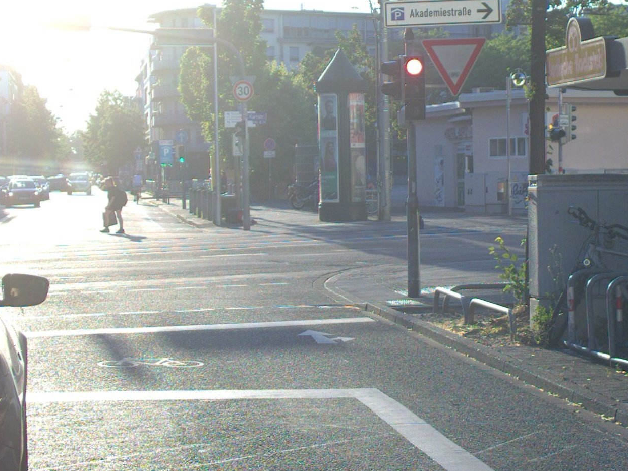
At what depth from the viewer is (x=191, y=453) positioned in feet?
32.3

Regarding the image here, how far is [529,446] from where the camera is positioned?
405 inches

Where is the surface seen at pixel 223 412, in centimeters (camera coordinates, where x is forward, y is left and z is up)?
(1154, 60, -117)

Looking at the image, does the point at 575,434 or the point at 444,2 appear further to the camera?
the point at 444,2

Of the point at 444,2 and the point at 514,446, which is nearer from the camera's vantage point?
the point at 514,446

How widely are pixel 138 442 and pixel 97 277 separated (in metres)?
16.7

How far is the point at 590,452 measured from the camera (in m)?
9.85

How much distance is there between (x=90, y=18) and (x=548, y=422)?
38.0 m

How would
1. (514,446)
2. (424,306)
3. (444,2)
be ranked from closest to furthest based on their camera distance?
(514,446) < (424,306) < (444,2)

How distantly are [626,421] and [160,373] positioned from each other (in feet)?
14.0

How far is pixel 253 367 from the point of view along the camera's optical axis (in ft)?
47.2

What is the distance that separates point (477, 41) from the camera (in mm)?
21938

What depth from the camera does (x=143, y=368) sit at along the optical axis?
1422cm

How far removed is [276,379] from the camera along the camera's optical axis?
44.3 feet

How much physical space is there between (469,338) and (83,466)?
7432 mm

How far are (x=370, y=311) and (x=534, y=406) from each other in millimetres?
8788

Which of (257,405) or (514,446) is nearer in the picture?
(514,446)

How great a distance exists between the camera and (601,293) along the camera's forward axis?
13.7 metres

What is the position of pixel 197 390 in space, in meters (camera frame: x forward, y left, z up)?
(12.82, 0.86, -1.14)

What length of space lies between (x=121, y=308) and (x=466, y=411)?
975cm

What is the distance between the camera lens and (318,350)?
1581cm

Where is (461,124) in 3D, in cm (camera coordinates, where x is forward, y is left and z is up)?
(6752, -579, 431)

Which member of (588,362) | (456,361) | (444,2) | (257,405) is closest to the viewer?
(257,405)
